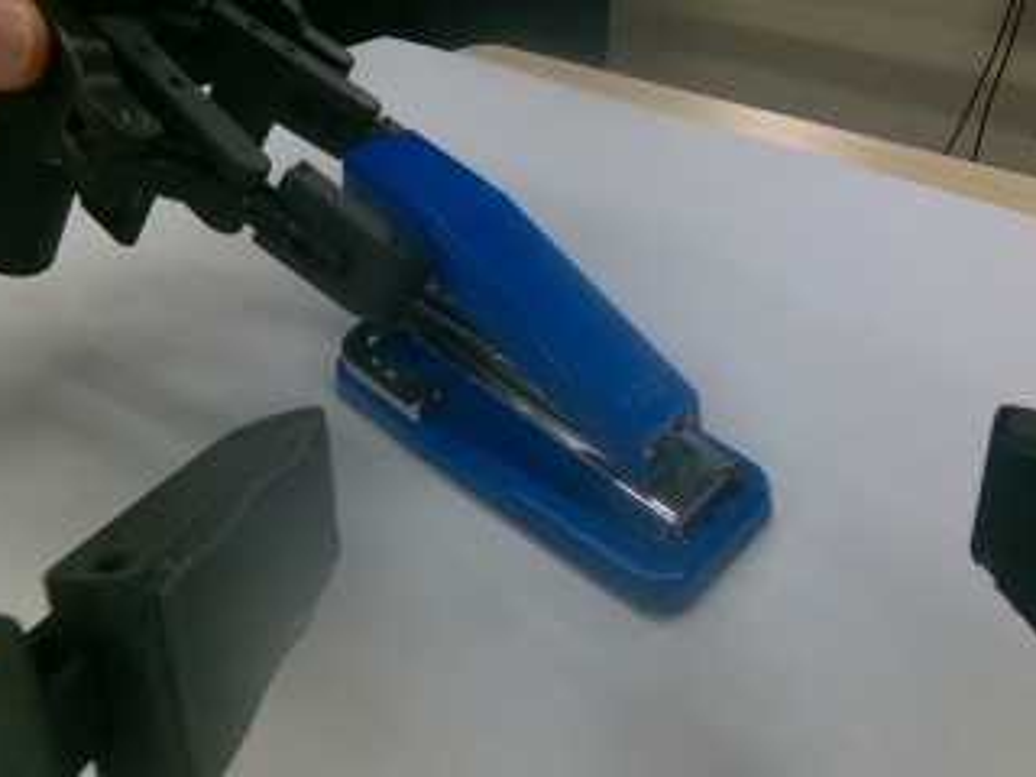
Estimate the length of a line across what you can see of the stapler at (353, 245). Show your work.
Actual size ≈ 15.9 cm
Opposite edges: (43, 83), (701, 427)
Size in pixels = √((701 − 43)² + (427 − 83)²) = 742 px
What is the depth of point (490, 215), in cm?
17.6
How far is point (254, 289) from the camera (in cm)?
26.3
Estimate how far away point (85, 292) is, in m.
0.261
